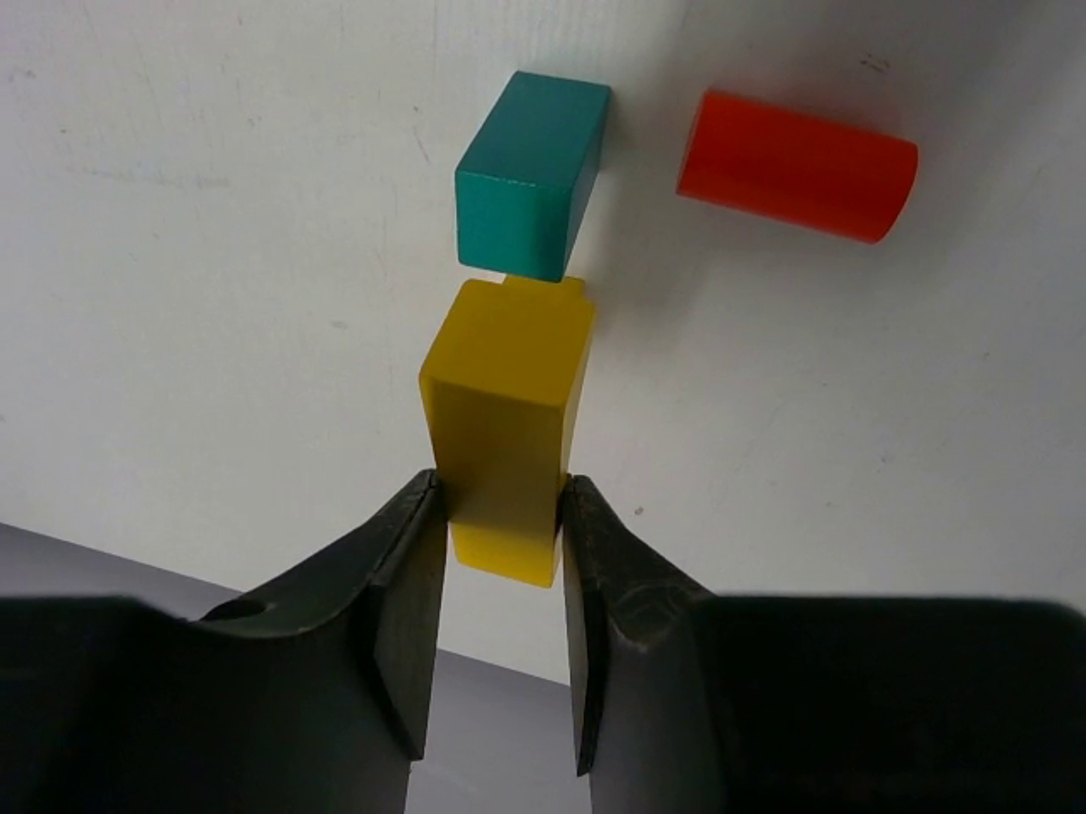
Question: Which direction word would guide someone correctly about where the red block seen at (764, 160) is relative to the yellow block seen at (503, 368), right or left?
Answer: Right.

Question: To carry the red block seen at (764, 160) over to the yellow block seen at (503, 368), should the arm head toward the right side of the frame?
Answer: No.

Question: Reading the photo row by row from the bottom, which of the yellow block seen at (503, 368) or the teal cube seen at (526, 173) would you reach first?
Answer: The yellow block.

